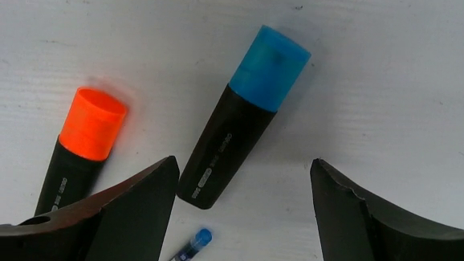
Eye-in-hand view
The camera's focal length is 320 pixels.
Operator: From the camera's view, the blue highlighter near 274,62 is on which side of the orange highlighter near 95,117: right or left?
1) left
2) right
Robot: 2) right
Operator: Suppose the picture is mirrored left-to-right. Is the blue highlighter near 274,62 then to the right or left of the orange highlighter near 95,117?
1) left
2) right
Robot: 1) left
